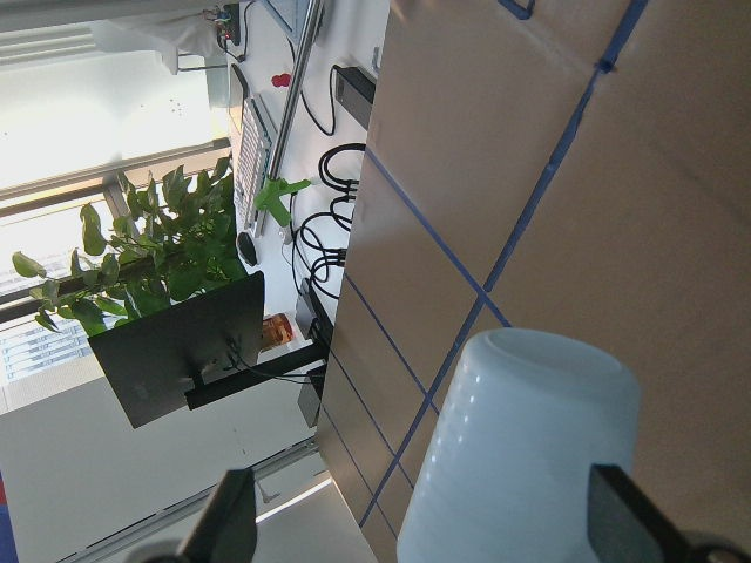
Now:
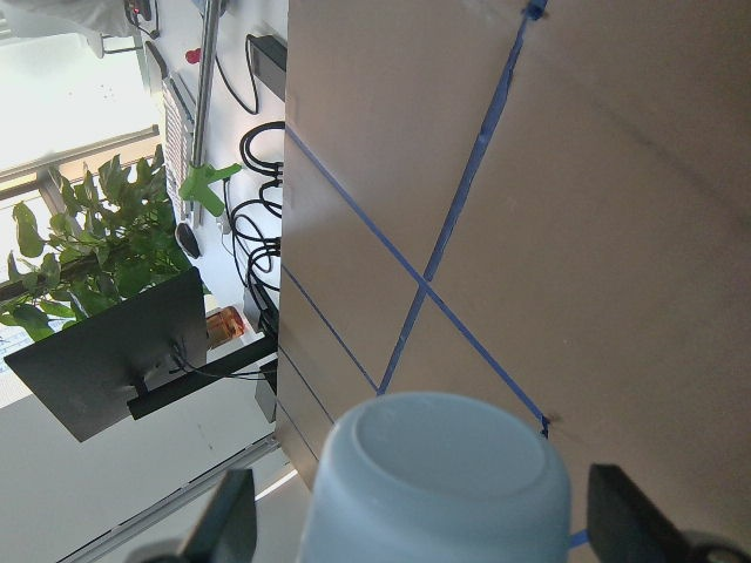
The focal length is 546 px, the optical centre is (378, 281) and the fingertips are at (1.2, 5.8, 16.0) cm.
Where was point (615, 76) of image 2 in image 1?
[671, 122]
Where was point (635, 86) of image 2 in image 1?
[688, 131]
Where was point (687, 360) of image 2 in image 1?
[720, 366]
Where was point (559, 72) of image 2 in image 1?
[623, 116]
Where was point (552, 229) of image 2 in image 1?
[606, 248]
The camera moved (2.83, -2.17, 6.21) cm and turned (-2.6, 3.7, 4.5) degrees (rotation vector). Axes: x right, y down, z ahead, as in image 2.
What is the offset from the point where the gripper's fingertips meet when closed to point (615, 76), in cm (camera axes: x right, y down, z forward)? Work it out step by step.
Same point in image 1: (671, 122)
Lens distortion: small
With the camera's turn undone = (671, 122) rotated by (2.6, -3.7, -4.5) degrees = (617, 79)
Disparity in y = 79 - 76 = 3 px, too small to triangulate
Depth by eye: about 26.9 cm
Right of the camera = (x - centre x) * depth / focal length = (615 - 378) * 26.9 / 546 = 11.7 cm
Down from the camera = (y - centre y) * depth / focal length = (76 - 281) * 26.9 / 546 = -10.1 cm
Offset = (right, down, depth) - fingertips = (11.7, -10.1, 26.9) - (1.2, 5.8, 16.0) = (10.5, -15.9, 10.9) cm
Between the fingers? no
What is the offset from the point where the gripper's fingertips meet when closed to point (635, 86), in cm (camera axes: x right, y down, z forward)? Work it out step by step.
Same point in image 1: (688, 131)
Lens distortion: small
With the camera's turn undone = (688, 131) rotated by (2.6, -3.7, -4.5) degrees = (634, 87)
Disparity in x = 634 - 635 = -1 px, too small to triangulate
Depth by eye: about 26.3 cm
Right of the camera = (x - centre x) * depth / focal length = (635 - 378) * 26.3 / 546 = 12.4 cm
Down from the camera = (y - centre y) * depth / focal length = (86 - 281) * 26.3 / 546 = -9.4 cm
Offset = (right, down, depth) - fingertips = (12.4, -9.4, 26.3) - (1.2, 5.8, 16.0) = (11.2, -15.2, 10.3) cm
Between the fingers? no
